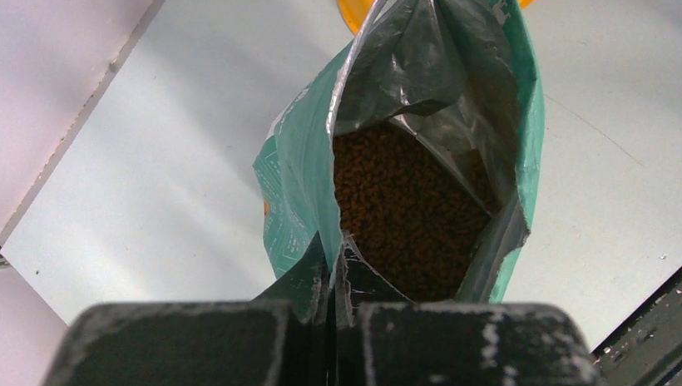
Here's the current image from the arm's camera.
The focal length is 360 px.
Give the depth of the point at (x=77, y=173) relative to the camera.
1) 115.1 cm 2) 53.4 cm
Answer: 2
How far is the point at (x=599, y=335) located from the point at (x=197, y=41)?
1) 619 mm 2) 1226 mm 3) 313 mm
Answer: 1
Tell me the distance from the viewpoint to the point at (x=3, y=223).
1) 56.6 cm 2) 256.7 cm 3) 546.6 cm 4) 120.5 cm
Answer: 1
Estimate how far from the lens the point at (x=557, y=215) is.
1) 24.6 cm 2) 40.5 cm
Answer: 2
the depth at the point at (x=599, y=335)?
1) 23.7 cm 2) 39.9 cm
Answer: 2
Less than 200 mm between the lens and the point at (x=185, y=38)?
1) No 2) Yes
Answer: 1
